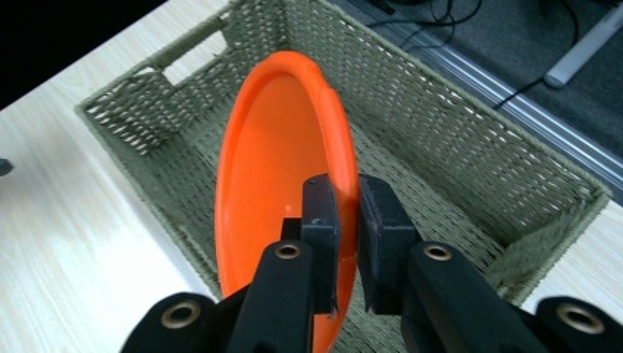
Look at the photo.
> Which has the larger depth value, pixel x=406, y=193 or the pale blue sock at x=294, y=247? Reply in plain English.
I don't see the pale blue sock anywhere in the frame.
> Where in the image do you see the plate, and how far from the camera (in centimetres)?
x=272, y=169, 20.2 centimeters
